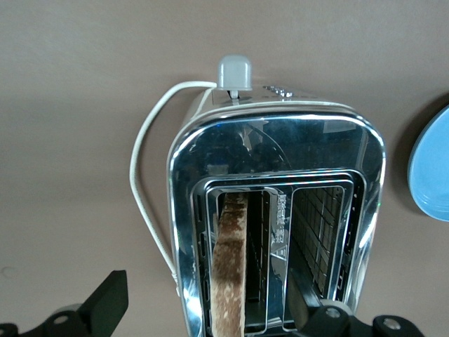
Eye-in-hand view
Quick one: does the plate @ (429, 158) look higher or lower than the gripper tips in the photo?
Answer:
In the photo, the plate @ (429, 158) appears higher than the gripper tips.
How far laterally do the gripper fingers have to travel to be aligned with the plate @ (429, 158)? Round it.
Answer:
It comes to 0.29 m right.
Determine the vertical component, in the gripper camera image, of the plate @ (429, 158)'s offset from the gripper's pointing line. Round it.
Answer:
Target offset 0.06 m up.
